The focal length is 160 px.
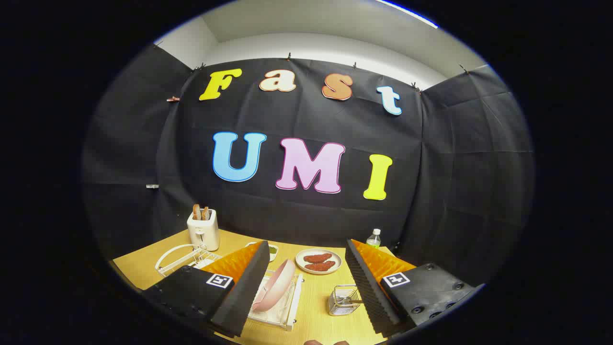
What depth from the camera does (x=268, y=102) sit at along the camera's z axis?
742 millimetres

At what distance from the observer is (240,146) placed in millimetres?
738

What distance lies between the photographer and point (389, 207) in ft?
2.856

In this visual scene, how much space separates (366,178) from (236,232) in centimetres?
80.2

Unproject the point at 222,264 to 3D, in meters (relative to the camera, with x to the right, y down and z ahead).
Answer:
(-0.064, 0.071, 0.084)

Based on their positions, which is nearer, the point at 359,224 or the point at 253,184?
the point at 253,184

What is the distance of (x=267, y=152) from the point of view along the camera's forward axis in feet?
2.479

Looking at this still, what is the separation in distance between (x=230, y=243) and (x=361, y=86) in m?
1.263

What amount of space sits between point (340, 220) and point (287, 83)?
94.7cm

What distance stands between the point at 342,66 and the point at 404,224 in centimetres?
131.5

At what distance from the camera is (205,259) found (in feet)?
1.358

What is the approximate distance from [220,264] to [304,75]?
3.392ft

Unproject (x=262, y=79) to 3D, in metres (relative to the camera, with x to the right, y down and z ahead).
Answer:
(-0.288, -0.686, 0.727)

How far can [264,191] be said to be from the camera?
2.505ft

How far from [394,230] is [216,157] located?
119.9 cm

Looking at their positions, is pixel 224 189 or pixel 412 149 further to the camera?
pixel 412 149

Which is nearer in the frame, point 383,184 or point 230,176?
point 230,176

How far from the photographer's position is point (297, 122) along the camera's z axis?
2.513ft

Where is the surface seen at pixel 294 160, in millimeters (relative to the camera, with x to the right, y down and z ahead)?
(-81, -106, 771)

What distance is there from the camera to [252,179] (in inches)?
29.71

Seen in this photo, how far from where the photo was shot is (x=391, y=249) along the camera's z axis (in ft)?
3.000
